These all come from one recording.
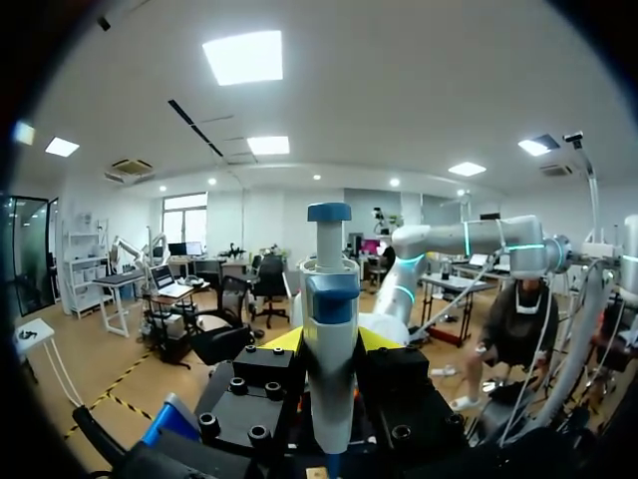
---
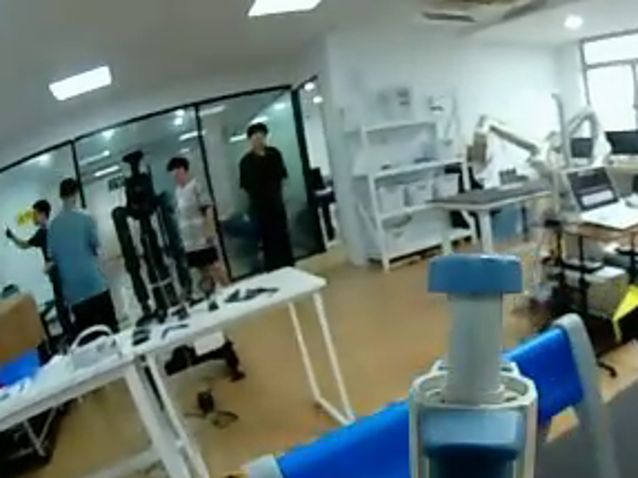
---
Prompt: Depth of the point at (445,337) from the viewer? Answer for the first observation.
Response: 2.13 m from the camera.

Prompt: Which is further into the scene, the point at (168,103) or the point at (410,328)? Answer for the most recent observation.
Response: The point at (168,103) is the more distant one.

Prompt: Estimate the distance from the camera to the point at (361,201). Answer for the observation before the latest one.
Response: It's about 5.62 m away.

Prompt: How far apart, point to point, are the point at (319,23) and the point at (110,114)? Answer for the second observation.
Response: Roughly 2.73 m.

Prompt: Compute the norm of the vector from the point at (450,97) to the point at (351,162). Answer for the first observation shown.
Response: I get 2.49 m.

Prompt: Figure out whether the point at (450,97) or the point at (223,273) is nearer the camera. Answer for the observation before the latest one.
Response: Should be the point at (450,97).

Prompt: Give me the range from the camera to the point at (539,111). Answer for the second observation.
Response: Estimated at 5.60 m.

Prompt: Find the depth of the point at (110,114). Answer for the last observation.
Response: Looks like 5.28 m.

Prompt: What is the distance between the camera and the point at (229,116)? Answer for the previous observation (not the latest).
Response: It's 1.85 m away.

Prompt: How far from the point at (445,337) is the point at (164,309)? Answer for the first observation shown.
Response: 3.60 m

